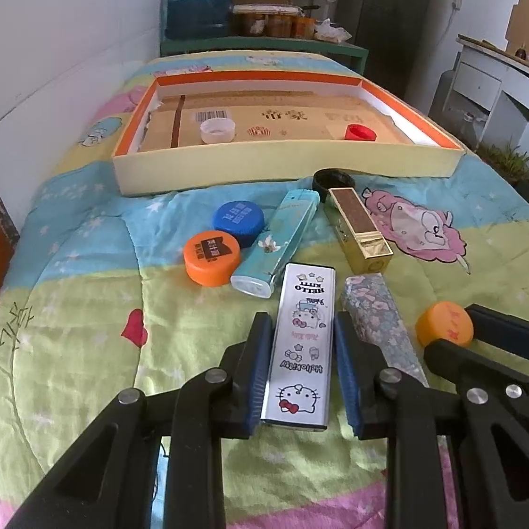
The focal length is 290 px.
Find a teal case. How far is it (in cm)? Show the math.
Location: (279, 242)
Edges: (263, 233), (294, 252)
Apparent size = √((294 − 263)² + (252 − 233)²) = 36 px
Actual size ≈ 2.0 cm
Distance from the camera = focal length × actual size / apparent size = 290 × 2.0 / 36 = 16.1 cm
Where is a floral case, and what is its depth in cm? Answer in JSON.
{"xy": [378, 326], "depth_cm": 11.7}
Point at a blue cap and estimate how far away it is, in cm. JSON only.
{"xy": [238, 220], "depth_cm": 15.8}
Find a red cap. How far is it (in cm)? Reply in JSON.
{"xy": [360, 133], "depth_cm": 27.5}
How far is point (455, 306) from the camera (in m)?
0.134
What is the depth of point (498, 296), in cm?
16.1
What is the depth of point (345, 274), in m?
0.158
